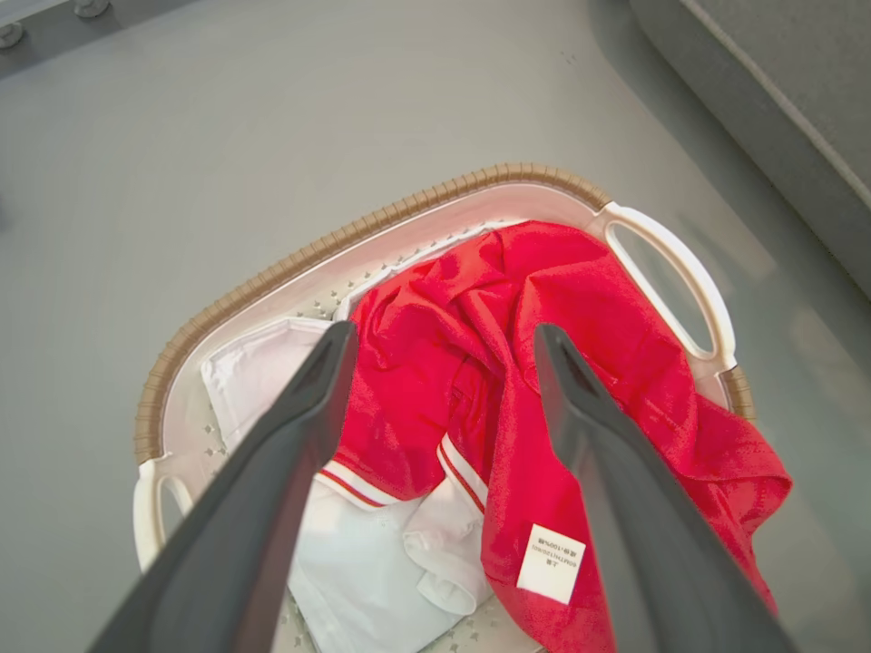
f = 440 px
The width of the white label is 0.026 m.
